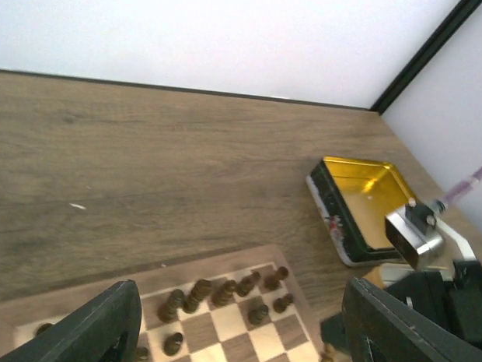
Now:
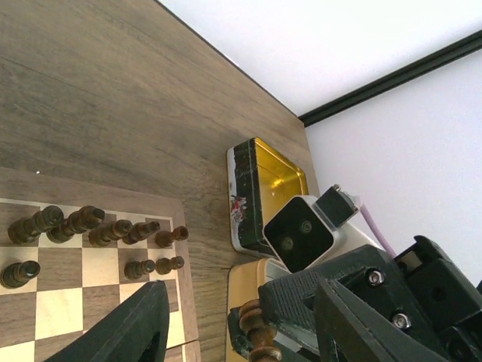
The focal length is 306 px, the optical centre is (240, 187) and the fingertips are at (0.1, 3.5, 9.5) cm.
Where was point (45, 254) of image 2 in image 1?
[186, 325]
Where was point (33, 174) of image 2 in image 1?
[159, 269]
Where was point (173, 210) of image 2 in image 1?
[272, 254]
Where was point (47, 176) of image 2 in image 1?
[169, 266]
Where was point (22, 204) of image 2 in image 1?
[159, 293]
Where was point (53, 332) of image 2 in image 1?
out of view
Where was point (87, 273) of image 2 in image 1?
[220, 330]
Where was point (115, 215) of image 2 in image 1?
[224, 277]
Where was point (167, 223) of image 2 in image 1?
[270, 268]
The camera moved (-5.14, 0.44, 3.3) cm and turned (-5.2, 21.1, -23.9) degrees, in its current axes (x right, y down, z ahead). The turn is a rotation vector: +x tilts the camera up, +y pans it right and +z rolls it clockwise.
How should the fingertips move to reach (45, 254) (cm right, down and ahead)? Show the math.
Same point in image 1: (186, 325)
Lens distortion: small
Corrected for the turn = (186, 325) rotated by (5.2, -21.1, 23.9) degrees = (6, 251)
Disparity in x = 6 − 45 = -39 px
Pixels from centre = 6 − 240 = -234 px
Depth = (focal length × move right − pixels from centre × move ahead) ÷ disparity = (306 × (-5.14) − (-234) × 3.3) ÷ (-39) = (-1572.84 − (-772.2)) ÷ (-39) = -800.64 ÷ (-39) = 20.5 cm
Right of the camera ≈ -13.2 cm
Down from the camera ≈ 4.6 cm
From the fingertips = (right, down, depth) − fingertips = (-13.2, 4.6, 20.5) − (0.1, 3.5, 9.5) = (-13.3, 1.1, 11.0) cm
Between the fingers? no
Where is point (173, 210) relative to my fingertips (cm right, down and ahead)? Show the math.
Same point in image 1: (272, 254)
Lens distortion: small
Corrected for the turn = (272, 254) rotated by (5.2, -21.1, 23.9) degrees = (135, 212)
Disparity in x = 135 − 173 = -38 px
Pixels from centre = 135 − 240 = -105 px
Depth = (focal length × move right − pixels from centre × move ahead) ÷ disparity = (306 × (-5.14) − (-105) × 3.3) ÷ (-38) = (-1572.84 − (-346.5)) ÷ (-38) = -1226.34 ÷ (-38) = 32.3 cm
Right of the camera = (x − centre x) × depth ÷ focal length = (173 − 240) × 32.3 ÷ 306 = -7.1 cm
Down from the camera = (y − centre y) × depth ÷ focal length = (210 − 187) × 32.3 ÷ 306 = 2.4 cm
From the fingertips = (right, down, depth) − fingertips = (-7.1, 2.4, 32.3) − (0.1, 3.5, 9.5) = (-7.2, -1.1, 22.8) cm
Between the fingers? no
